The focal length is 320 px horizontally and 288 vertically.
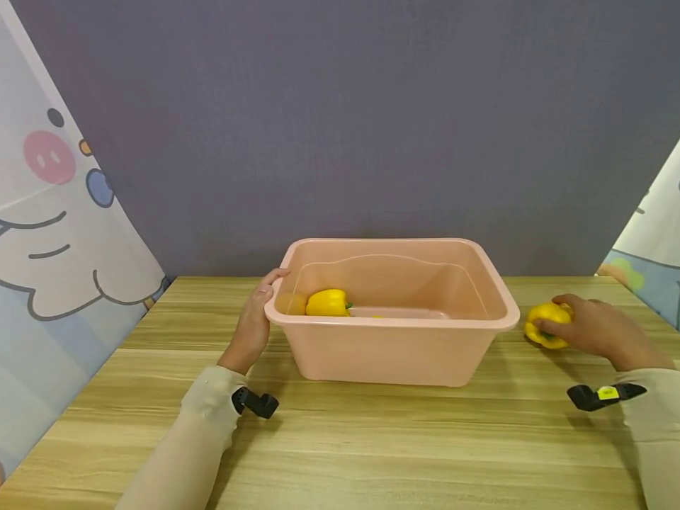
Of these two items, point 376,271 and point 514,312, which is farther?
point 376,271

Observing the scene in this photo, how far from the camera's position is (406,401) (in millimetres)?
474

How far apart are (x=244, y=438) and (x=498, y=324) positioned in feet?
1.23

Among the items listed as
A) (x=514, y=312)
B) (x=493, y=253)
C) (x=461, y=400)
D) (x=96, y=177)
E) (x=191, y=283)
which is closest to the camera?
(x=514, y=312)

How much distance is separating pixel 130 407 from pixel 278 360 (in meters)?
0.23

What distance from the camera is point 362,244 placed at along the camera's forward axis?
57.5 centimetres

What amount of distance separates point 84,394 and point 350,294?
0.48 meters

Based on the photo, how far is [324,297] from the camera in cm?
58.8

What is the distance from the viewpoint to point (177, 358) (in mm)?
559

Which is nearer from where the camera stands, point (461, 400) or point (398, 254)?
point (461, 400)

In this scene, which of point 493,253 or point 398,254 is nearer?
point 398,254

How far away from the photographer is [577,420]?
17.33 inches

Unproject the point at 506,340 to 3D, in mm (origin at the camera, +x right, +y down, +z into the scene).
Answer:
(292, 166, 569)

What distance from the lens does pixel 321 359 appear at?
466mm

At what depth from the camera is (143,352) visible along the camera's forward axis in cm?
56.8

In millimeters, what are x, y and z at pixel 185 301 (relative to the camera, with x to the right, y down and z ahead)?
(-342, 115, 698)

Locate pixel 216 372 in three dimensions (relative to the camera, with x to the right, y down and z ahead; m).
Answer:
(-0.154, 0.162, 0.393)

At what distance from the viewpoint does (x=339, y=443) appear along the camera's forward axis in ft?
1.39

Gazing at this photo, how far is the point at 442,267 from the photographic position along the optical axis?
57.6 cm

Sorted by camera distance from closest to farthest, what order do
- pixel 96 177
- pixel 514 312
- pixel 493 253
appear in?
pixel 514 312 → pixel 96 177 → pixel 493 253

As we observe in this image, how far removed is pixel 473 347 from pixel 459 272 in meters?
0.17

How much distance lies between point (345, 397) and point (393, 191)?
0.39 metres

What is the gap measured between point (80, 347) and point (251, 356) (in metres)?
0.32
